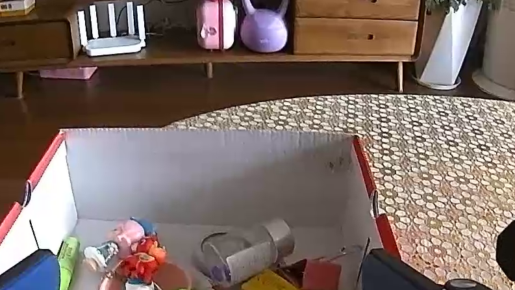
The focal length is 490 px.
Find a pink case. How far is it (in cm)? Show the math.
Location: (215, 20)
Edges: (197, 20), (237, 20)
Apparent span = 237 - 197 = 40 px
Actual span ≈ 15.0 cm
Distance from the camera = focal length * actual span / apparent span = 490 * 15.0 / 40 = 183.8 cm
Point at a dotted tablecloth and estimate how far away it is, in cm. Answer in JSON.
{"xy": [477, 172], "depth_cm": 55.8}
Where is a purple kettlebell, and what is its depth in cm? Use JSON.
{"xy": [265, 22], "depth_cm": 176.5}
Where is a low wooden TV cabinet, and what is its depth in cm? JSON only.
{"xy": [356, 17], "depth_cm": 174.0}
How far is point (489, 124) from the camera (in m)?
0.667
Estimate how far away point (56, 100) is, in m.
1.906
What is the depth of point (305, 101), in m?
0.743
